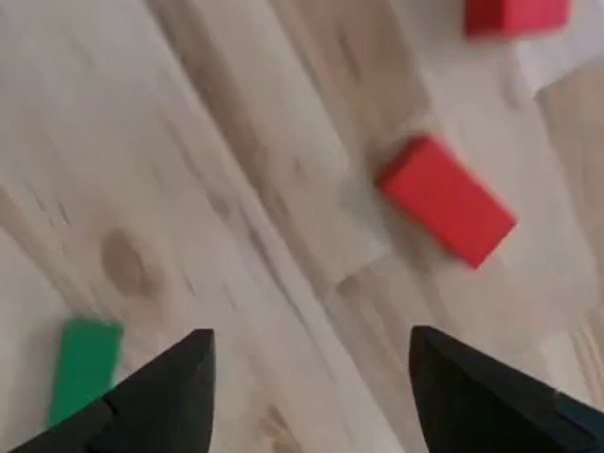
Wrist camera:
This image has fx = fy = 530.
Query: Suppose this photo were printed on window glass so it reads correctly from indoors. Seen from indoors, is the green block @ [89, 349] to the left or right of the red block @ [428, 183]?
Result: left
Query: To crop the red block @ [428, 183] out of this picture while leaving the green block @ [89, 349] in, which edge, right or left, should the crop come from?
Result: right
